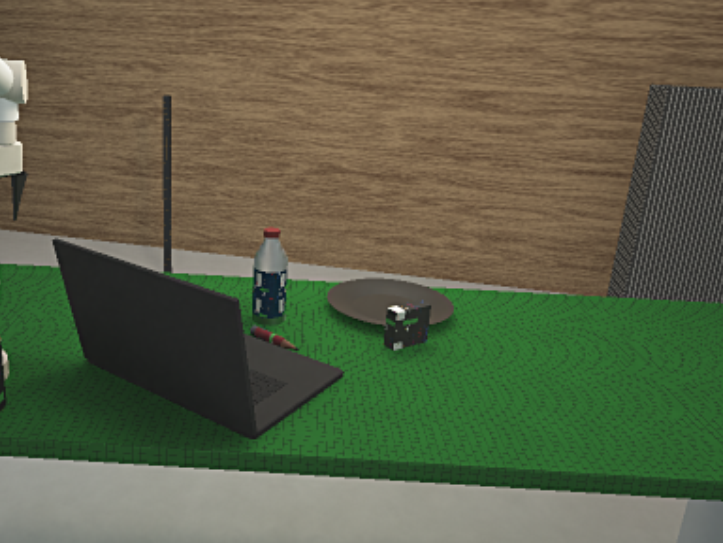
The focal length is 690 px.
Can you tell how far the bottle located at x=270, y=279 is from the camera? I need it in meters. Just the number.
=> 1.263
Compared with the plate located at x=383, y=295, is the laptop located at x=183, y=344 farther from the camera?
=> nope
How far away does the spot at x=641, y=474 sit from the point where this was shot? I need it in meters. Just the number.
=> 0.970
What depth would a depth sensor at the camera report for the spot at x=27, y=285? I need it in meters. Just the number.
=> 1.365
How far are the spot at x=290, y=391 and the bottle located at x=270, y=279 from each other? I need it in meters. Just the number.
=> 0.277
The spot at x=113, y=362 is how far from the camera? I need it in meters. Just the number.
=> 1.045
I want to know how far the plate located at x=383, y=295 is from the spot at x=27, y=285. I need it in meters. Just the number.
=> 0.748
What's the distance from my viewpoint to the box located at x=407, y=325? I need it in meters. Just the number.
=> 1.246
